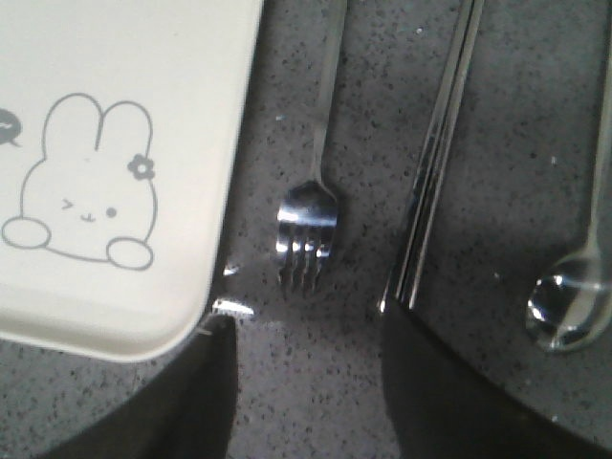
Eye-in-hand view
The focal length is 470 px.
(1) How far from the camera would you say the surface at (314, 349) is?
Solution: Approximately 209 millimeters.
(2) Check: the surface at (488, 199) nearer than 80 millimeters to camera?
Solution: No.
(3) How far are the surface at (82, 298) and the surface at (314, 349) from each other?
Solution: Approximately 104 millimeters.
